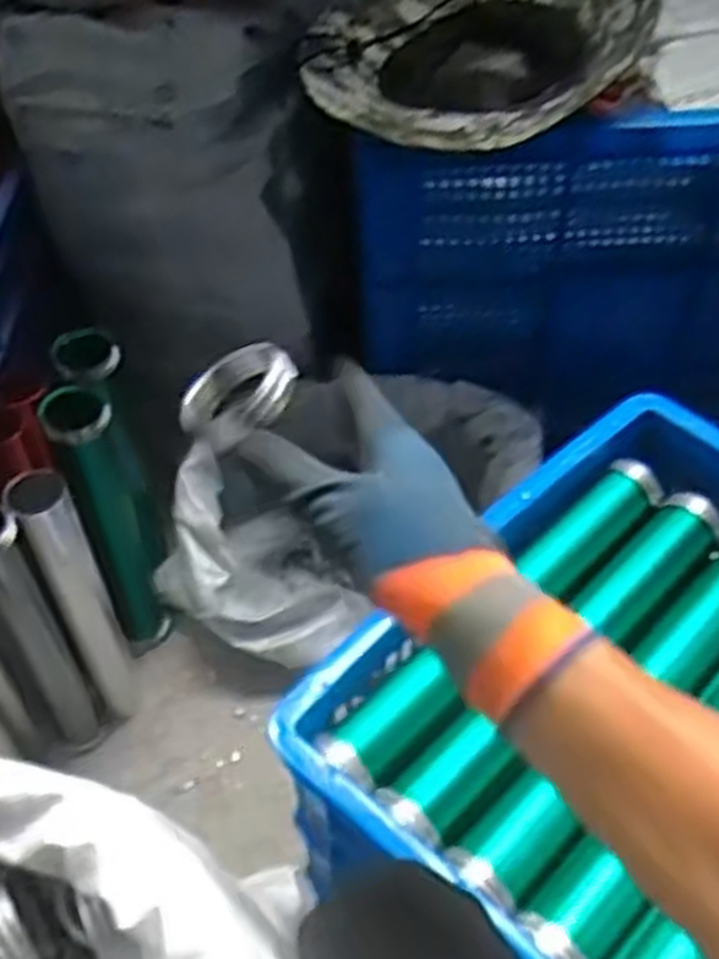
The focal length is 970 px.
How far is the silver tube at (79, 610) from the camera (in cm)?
95.0
